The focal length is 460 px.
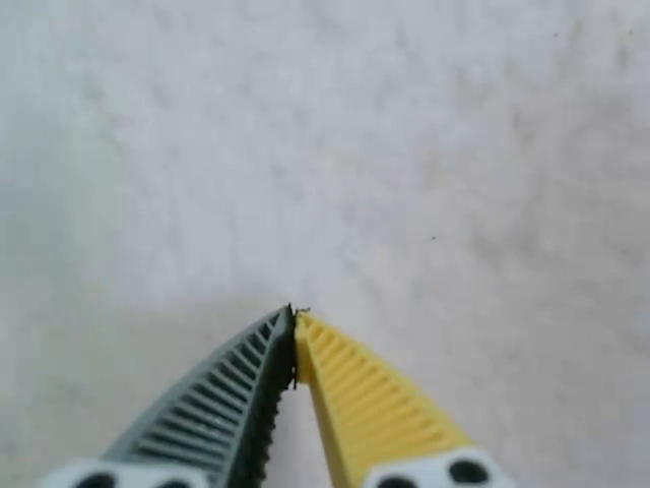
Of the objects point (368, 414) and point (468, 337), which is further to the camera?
point (468, 337)

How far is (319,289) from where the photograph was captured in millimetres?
148

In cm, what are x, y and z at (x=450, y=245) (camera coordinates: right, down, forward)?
(4.0, 0.0, 14.8)

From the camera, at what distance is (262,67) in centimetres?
16.3

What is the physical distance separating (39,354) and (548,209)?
0.171 metres

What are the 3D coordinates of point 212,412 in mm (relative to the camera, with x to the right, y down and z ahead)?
(-22, 32, 88)

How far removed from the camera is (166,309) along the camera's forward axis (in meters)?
0.150

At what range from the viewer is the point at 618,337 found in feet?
0.457

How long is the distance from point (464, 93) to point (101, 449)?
0.541 ft

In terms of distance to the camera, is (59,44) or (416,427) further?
(59,44)

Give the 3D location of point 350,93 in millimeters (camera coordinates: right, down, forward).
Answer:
(8, -53, 159)

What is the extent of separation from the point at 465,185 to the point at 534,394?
68mm

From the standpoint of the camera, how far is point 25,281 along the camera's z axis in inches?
6.07

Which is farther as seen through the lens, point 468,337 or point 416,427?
point 468,337

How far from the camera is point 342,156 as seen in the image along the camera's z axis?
6.12 inches

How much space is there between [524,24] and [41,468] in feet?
0.708

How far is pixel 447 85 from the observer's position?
0.157 m

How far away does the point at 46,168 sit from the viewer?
161 mm

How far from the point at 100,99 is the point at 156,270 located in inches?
2.64

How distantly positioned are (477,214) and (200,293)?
94mm

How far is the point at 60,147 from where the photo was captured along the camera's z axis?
16.2 cm
